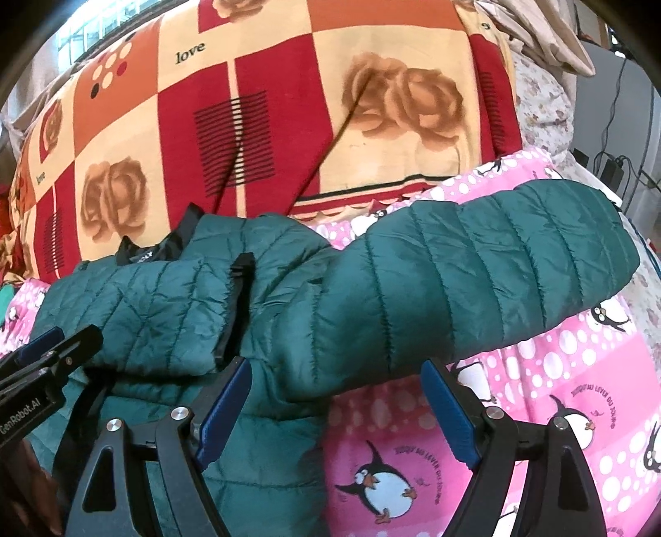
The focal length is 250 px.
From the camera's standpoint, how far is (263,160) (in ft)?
0.97

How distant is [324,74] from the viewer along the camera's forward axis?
0.25m

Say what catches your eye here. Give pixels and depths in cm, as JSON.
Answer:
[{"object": "pink penguin sheet", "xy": [537, 392], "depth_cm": 15.4}, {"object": "outstretched sleeve", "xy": [475, 281], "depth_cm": 16.1}]

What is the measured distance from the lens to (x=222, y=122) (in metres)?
0.27

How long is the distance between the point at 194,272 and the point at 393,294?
19.1 centimetres

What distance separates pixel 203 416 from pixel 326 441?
0.375 ft

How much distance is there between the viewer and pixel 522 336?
0.15m

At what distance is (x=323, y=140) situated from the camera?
0.29 m

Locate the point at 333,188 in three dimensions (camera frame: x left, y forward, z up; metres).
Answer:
(-0.001, 0.311, 0.135)

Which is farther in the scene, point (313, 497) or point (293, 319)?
point (293, 319)

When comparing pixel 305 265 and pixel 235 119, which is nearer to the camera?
pixel 305 265

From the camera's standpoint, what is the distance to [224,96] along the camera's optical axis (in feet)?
0.84

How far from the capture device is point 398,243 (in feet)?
0.61

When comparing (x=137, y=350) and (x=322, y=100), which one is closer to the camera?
(x=137, y=350)

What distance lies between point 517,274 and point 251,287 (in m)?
0.23

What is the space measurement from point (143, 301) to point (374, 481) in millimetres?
262

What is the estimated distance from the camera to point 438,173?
0.968 feet

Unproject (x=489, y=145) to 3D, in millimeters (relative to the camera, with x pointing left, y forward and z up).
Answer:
(-226, 271, 213)
